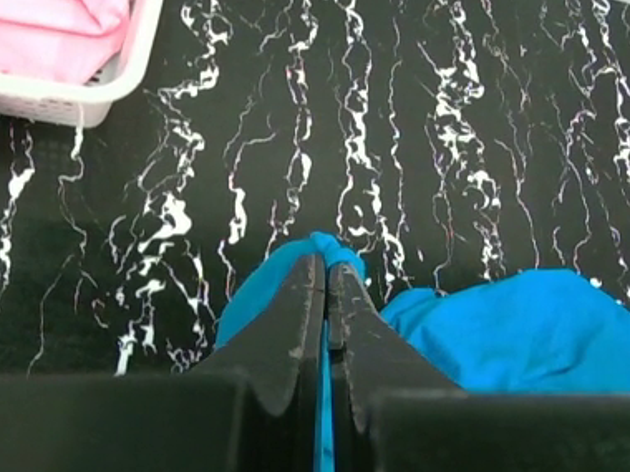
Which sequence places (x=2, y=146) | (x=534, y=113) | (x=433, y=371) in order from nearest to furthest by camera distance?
(x=433, y=371) < (x=2, y=146) < (x=534, y=113)

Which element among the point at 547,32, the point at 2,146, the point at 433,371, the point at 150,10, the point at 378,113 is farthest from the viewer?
the point at 547,32

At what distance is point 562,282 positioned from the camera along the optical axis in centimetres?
60.5

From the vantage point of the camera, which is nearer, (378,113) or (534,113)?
(378,113)

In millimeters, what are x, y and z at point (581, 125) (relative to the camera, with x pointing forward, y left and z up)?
(710, -300, 125)

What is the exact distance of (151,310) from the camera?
509 mm

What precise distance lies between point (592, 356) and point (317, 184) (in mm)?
294

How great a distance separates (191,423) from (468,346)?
1.701 ft

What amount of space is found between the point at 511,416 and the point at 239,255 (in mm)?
517

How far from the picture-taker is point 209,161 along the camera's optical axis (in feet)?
1.877

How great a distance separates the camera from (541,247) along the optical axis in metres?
0.629

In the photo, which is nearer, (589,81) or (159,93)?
(159,93)

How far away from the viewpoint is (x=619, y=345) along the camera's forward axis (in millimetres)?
598

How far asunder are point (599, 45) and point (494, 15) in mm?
144

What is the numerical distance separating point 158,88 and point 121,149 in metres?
0.073

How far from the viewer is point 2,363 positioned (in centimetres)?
46.8

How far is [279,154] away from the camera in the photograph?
59.3 cm

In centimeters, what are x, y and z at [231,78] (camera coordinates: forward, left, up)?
(61.2, 7.9, 15.1)

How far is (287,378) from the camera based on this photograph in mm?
82

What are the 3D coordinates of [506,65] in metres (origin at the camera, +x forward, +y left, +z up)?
(0.716, -0.218, 0.194)

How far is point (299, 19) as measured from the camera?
664 millimetres

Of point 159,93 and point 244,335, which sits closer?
point 244,335

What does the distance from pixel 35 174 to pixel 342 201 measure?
26.0 cm
